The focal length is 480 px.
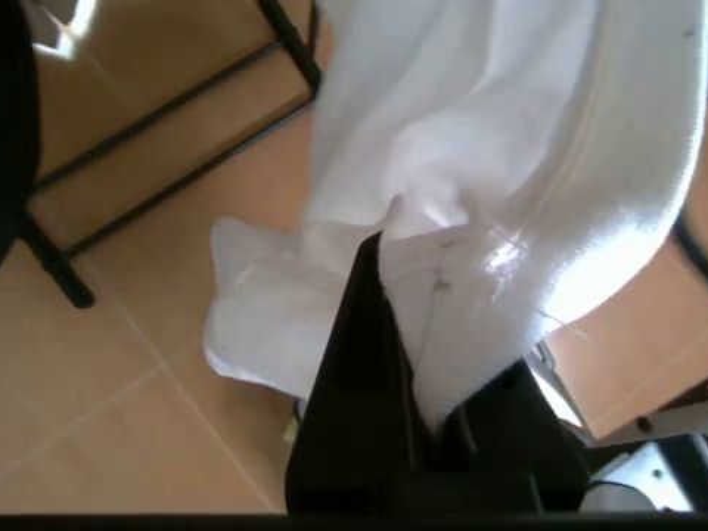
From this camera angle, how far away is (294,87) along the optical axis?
3.980ft

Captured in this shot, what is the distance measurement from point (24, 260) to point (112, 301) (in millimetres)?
215

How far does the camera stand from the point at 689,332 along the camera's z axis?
1.419 m

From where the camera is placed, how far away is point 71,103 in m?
1.143

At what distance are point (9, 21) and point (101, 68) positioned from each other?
0.798 meters

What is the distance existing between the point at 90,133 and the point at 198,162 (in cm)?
25.0

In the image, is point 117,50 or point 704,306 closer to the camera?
point 117,50

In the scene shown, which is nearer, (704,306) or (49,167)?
(49,167)

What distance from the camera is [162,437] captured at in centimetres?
118.3

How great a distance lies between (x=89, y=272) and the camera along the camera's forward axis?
1.161m

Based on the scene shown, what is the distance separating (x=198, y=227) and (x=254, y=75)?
15.70 inches

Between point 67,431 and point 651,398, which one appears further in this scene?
point 651,398

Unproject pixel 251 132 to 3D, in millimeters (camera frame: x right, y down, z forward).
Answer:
(-252, -330, 1200)

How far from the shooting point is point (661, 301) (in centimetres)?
139.9

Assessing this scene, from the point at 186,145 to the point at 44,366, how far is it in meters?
0.617

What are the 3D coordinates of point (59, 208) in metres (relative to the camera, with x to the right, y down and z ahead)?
(-0.688, -0.133, 1.148)

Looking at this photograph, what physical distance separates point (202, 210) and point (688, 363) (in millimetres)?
1466

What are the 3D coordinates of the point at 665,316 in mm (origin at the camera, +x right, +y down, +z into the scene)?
(931, 152, 1403)

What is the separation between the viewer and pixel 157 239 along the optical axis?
1.180m

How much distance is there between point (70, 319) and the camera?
1156 mm

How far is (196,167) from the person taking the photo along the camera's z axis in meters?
1.187
